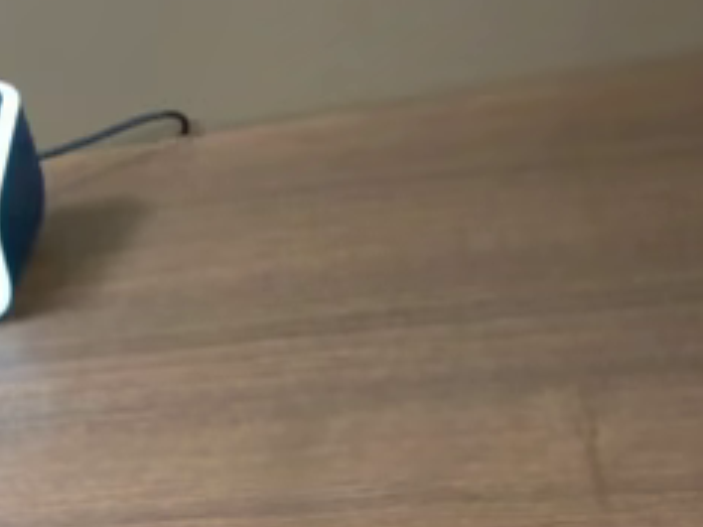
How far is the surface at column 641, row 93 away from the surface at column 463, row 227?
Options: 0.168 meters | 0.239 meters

0.168 meters

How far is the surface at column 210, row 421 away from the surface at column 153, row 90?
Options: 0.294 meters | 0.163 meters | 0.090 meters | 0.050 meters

0.294 meters

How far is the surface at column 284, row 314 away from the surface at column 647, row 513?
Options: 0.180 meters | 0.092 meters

0.180 meters

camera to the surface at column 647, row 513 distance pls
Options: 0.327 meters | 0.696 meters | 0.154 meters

0.327 meters

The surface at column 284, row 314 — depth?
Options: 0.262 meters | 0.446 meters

0.446 meters

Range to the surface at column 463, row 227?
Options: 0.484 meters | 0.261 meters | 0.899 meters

0.484 meters

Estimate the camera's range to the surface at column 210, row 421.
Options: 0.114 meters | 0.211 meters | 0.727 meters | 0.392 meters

0.392 meters

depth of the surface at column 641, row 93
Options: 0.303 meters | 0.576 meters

0.576 meters

